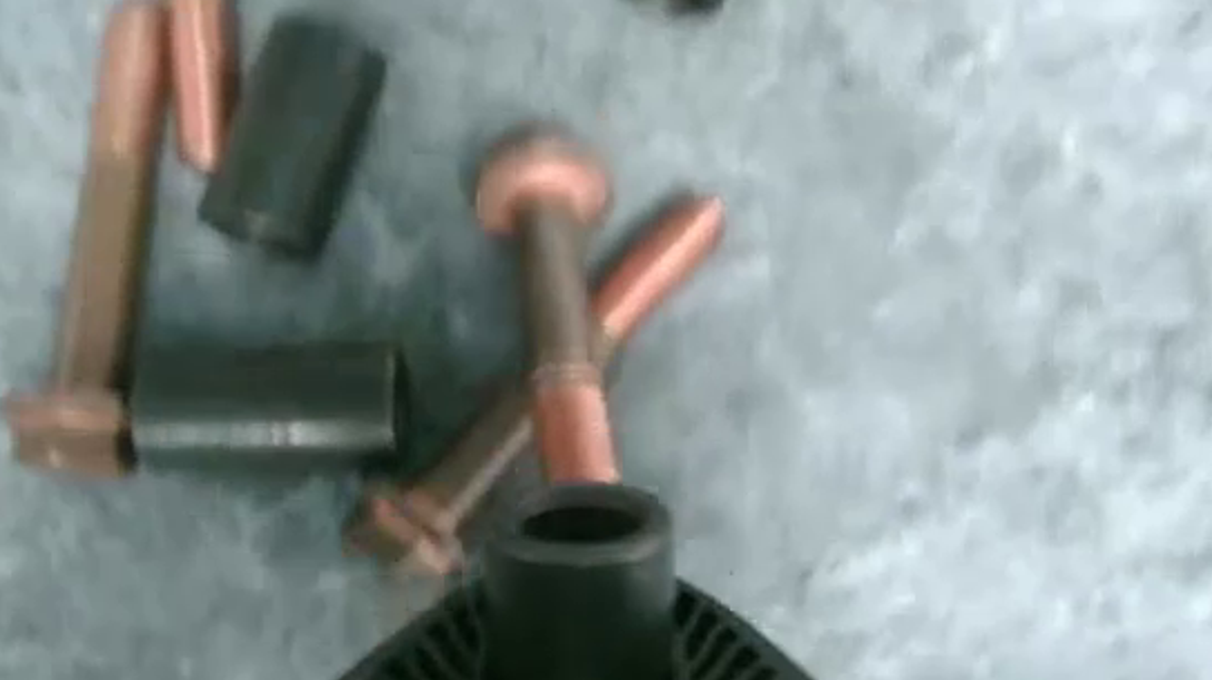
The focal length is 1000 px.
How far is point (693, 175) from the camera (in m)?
0.160
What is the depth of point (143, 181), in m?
0.147
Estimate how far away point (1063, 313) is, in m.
0.162
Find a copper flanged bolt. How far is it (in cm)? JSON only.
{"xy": [70, 429], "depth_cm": 13.4}
